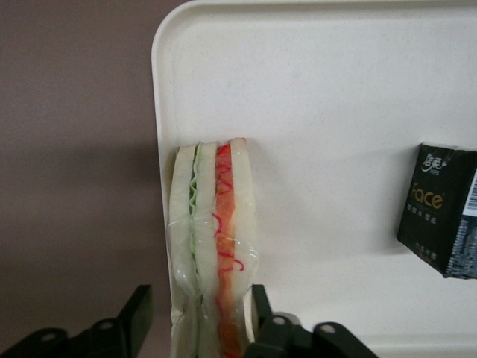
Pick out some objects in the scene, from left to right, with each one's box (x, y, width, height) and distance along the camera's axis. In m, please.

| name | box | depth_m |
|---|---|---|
| white tray | [152, 1, 325, 357] | 0.198 |
| wrapped sandwich | [168, 138, 90, 220] | 0.145 |
| black box | [397, 143, 80, 135] | 0.171 |

